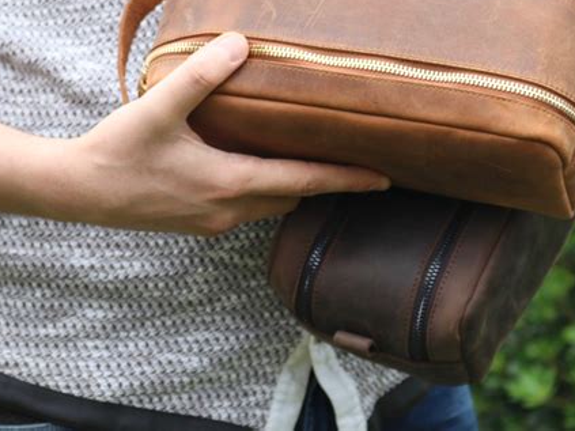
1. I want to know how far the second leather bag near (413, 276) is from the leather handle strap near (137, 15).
218 mm
